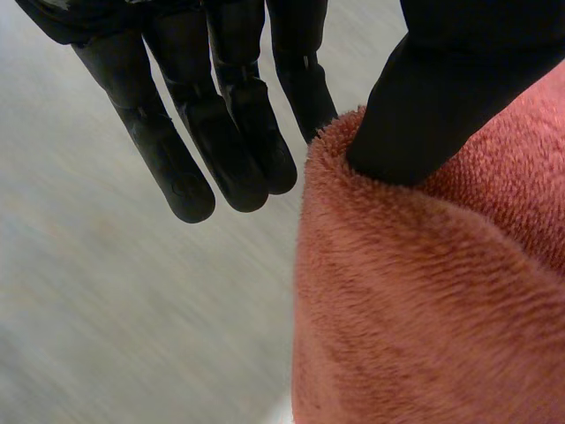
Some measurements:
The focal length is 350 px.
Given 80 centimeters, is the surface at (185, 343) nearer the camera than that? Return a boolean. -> True
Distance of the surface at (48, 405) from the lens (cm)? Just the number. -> 48.8
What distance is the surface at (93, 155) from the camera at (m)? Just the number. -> 0.531
